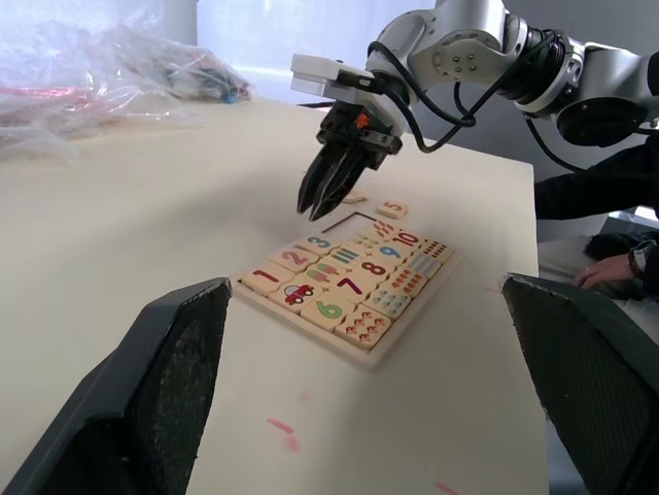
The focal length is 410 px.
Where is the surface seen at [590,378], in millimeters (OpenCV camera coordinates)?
(45, 23, 68)

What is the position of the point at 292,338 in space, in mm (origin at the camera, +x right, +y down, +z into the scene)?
(-23, 59, 262)

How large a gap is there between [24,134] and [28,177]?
76mm

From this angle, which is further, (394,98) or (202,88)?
(202,88)

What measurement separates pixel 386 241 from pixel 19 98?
16.73 inches

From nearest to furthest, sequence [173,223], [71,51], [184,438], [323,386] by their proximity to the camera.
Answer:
[184,438]
[323,386]
[173,223]
[71,51]

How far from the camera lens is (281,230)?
1.256 ft

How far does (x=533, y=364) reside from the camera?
0.277 ft

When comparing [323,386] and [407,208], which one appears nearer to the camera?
[323,386]

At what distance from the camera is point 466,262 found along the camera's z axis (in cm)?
38.6

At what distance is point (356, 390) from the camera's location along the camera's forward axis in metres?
0.23

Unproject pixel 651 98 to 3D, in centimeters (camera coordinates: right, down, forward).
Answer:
(26.8, -12.3, 33.2)

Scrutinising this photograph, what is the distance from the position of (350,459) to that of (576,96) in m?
0.35

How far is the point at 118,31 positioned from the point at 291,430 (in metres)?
0.73

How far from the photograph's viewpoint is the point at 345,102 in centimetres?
32.9

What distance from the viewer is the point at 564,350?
0.248 feet

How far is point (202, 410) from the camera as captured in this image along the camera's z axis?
0.08 metres

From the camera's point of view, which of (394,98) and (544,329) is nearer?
(544,329)

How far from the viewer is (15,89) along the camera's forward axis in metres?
0.44

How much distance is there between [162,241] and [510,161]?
0.68m

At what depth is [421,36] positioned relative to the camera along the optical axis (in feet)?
1.10

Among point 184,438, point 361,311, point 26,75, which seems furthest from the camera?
point 26,75

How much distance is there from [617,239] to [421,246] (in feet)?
2.51
